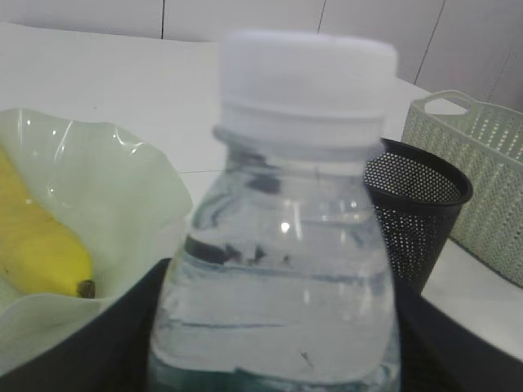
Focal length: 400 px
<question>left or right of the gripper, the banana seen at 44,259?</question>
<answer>Left</answer>
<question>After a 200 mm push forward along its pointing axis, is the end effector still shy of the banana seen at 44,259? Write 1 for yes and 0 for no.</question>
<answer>0</answer>
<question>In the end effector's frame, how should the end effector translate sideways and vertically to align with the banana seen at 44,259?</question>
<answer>113 mm to the left, 38 mm down</answer>
